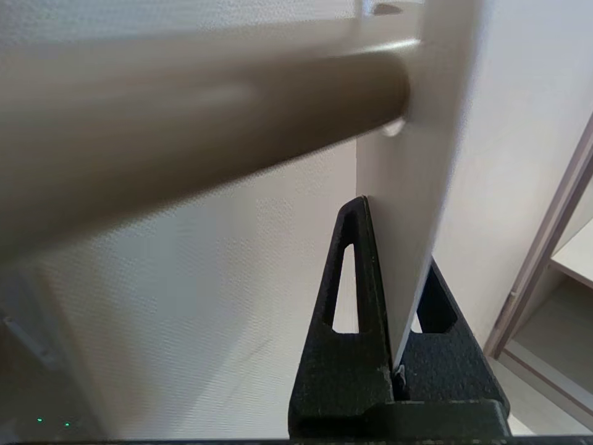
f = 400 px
1. What's the camera depth reading for the spot at pixel column 128, row 285?
15.9 cm.
2. In this picture, how far from the camera is the spot at pixel column 534, row 107?
41.8 cm.
3. distance the spot at pixel column 215, row 225 and the spot at pixel column 527, row 241
76.1 cm.
4. How far from the spot at pixel column 128, row 285 is the spot at pixel column 236, row 295?
6.1 cm.
5. Of the spot at pixel column 527, row 241 and the spot at pixel column 137, row 406, which is a longer way from the camera?
The spot at pixel column 527, row 241.
6. Distance, the spot at pixel column 534, row 107 to the spot at pixel column 232, row 330?
40.2 cm.
7. Distance of the spot at pixel column 215, row 225 from the lens?
17.9 cm.
8. Give me the range from the camera to the spot at pixel column 232, row 330.
22.0 cm.
